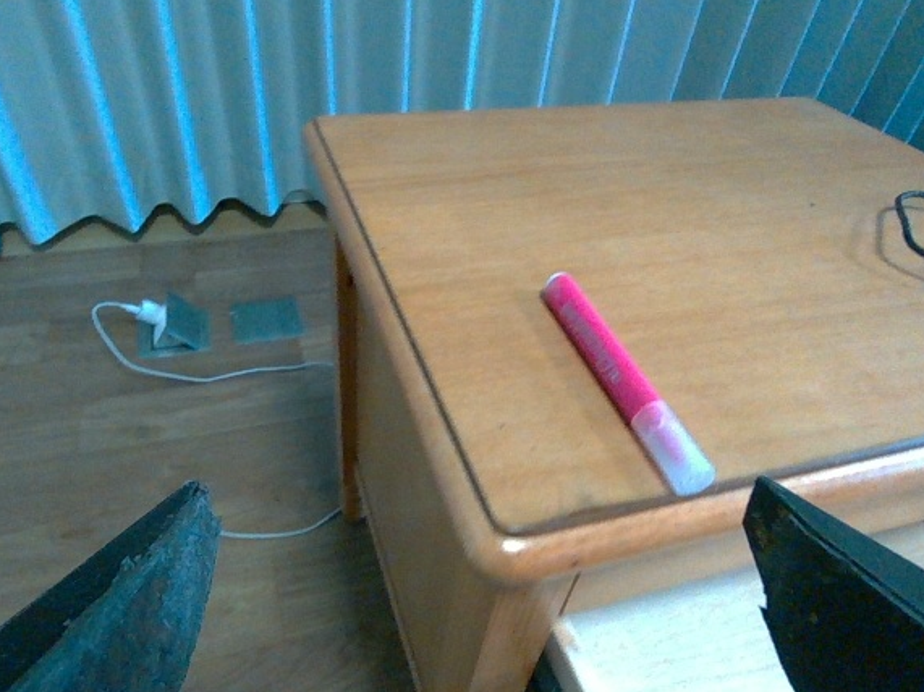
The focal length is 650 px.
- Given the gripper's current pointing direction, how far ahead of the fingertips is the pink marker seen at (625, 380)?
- 169 millimetres.
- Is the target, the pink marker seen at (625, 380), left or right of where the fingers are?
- Right.
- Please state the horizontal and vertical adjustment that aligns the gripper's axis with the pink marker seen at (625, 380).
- Right: 85 millimetres and down: 76 millimetres.
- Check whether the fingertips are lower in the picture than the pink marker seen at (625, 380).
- Yes.
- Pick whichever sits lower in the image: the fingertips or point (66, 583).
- Point (66, 583).
